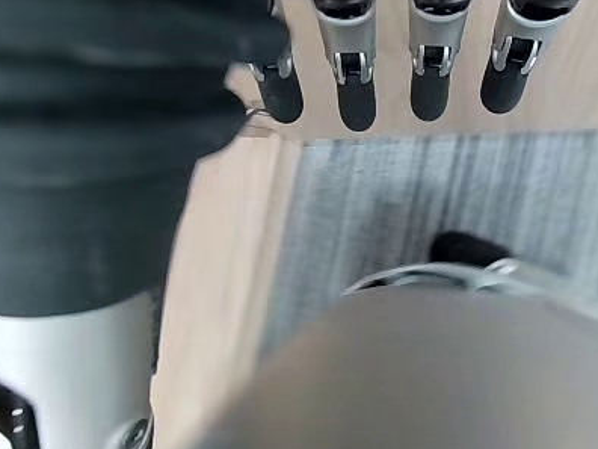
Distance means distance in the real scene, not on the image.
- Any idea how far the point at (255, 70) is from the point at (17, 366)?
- 11.4 centimeters.
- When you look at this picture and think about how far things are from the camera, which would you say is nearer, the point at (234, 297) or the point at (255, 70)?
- The point at (255, 70).
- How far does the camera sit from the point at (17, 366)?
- 6.6 centimeters.
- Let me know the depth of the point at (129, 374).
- 7.5 centimeters.
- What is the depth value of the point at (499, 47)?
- 13.9 centimeters.
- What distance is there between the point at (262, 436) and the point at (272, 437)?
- 0.4 centimeters.
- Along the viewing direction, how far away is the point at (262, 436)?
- 14.9 centimeters.
